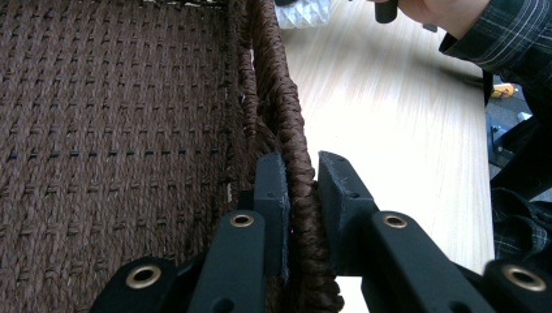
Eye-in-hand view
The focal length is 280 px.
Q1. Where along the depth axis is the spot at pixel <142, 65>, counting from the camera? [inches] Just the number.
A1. 9.5

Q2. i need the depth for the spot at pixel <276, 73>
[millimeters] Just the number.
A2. 145

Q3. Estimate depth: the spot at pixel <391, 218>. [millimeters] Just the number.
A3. 72

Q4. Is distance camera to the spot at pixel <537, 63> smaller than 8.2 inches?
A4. Nope

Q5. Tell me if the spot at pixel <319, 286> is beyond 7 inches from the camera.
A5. Nope

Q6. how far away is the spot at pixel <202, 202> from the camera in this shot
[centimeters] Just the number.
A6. 19.6

